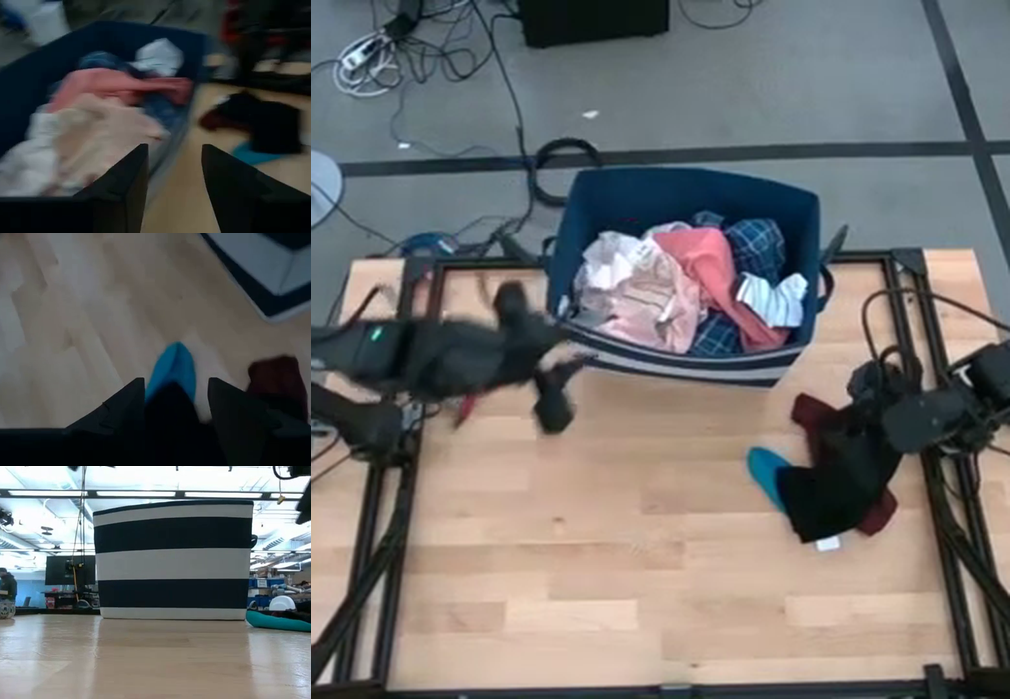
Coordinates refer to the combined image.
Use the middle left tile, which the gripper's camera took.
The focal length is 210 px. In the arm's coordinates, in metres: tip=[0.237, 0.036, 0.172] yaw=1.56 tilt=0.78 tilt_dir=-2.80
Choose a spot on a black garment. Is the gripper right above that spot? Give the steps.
Black garment: at (168, 417)
Going straight down, the gripper lands at: (209, 412)
Error right in the picture ≈ -0.047 m
Error up in the picture ≈ -0.007 m
Picture right, in the arm's axes = (cos(yaw), sin(yaw)) = (cos(1.56), sin(1.56)) = (0.011, 1.000)
Picture up, in the arm's axes = (-sin(yaw), cos(yaw)) = (-1.000, 0.011)
Move = error right × picture right + error up × picture up = -0.047 × (0.011, 1.000) + (-0.007) × (-1.000, 0.011) = (0.006, -0.047) m
New position = tip + move = (0.237, 0.036) + (0.006, -0.047) = (0.243, -0.011) m
Length of the move = √(0.006² + (-0.047)²) = 0.047 m
Lined up (within 0.02 m)? 0.047 ≥ 0.02, so no
